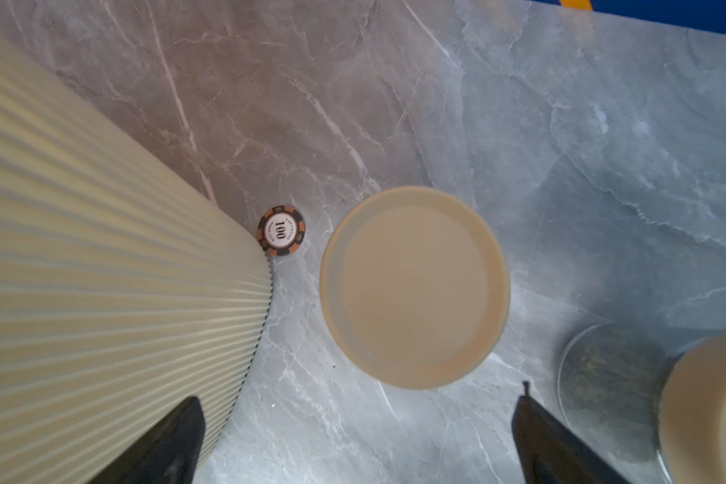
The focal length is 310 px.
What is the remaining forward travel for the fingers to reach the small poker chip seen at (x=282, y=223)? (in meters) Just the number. 0.176
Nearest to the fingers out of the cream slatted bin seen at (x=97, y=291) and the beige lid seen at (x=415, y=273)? beige lid
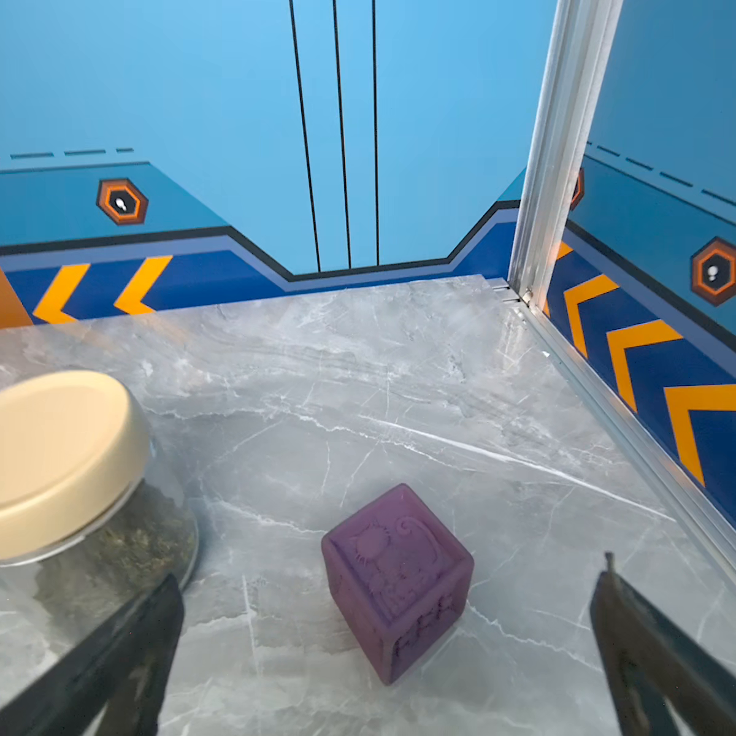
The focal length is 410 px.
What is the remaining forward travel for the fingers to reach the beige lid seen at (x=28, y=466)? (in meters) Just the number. 0.067
